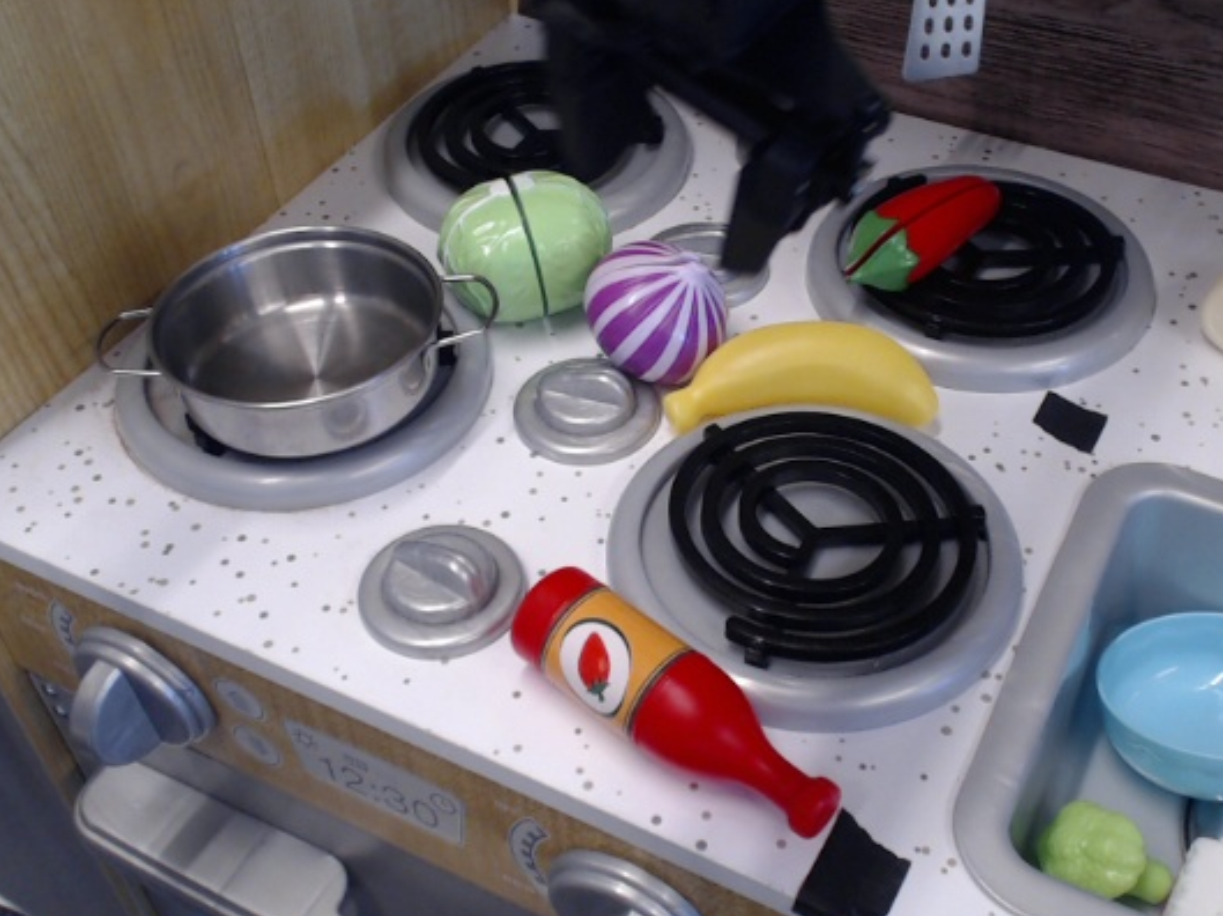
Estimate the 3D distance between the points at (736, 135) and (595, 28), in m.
0.044
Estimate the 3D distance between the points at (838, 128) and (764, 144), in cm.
1.8
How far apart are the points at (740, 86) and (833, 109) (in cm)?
3.5
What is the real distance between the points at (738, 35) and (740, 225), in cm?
5.2
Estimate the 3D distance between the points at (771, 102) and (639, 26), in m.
0.040
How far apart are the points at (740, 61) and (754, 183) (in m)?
0.030
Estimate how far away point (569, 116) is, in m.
0.374
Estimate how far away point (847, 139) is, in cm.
33.0
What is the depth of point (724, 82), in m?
0.348
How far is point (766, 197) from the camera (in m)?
0.344
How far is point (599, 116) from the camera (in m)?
0.383
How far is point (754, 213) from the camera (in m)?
0.351
